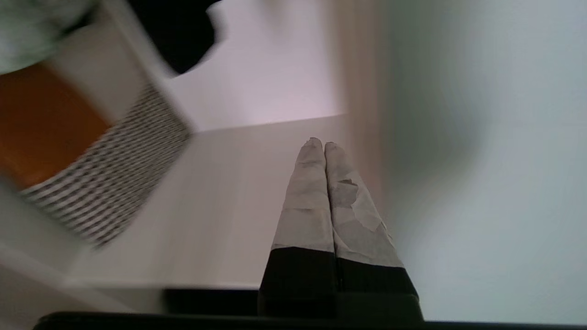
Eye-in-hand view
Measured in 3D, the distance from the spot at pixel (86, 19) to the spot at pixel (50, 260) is 21.5 inches.
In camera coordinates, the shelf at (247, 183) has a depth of 29.8 inches.
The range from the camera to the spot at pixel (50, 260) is 25.2 inches.
